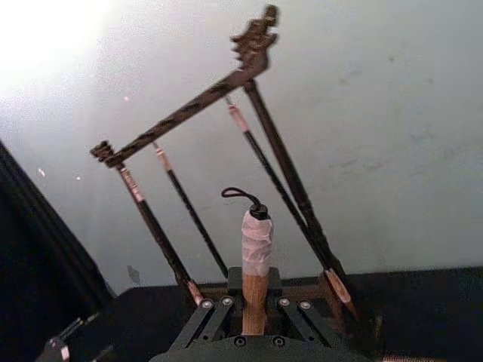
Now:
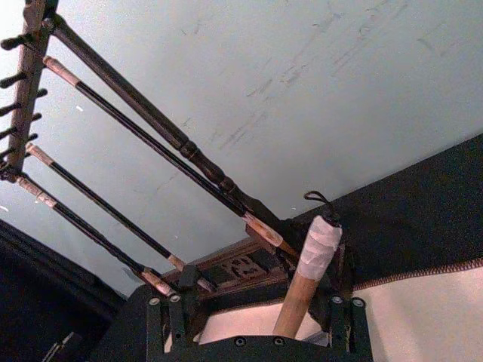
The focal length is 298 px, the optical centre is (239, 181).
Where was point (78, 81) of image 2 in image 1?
[247, 131]
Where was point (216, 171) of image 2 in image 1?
[318, 228]
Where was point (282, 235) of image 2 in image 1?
[350, 295]
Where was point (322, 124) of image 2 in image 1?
[384, 209]
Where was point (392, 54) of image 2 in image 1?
[464, 179]
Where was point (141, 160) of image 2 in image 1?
[205, 181]
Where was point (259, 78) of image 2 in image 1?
[347, 156]
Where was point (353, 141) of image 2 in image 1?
[404, 231]
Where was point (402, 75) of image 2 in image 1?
[466, 196]
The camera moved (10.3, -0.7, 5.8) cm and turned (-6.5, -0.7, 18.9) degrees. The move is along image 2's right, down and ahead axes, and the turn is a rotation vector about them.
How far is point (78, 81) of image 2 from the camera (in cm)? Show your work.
In image 1: (247, 131)
Lens distortion: small
Without the rotation = (247, 131) rotated by (6.5, 0.7, -18.9) degrees = (228, 96)
Shift in x = 228 - 78 = 150 px
Pixels from centre = 228 - 239 = -11 px
Depth = (focal length * move right - pixels from centre * move ahead) / shift = (298 * 10.3 - (-11) * 5.8) / 150 = (3069.4 - (-63.8)) / 150 = 3133.2 / 150 = 20.9 cm
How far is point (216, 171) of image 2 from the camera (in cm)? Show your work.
In image 1: (318, 228)
Lens distortion: small
Without the rotation = (318, 228) rotated by (6.5, 0.7, -18.9) degrees = (327, 166)
Shift in x = 327 - 216 = 111 px
Pixels from centre = 327 - 239 = 88 px
Depth = (focal length * move right - pixels from centre * move ahead) / shift = (298 * 10.3 - 88 * 5.8) / 111 = (3069.4 - 510.4) / 111 = 2559 / 111 = 23.1 cm
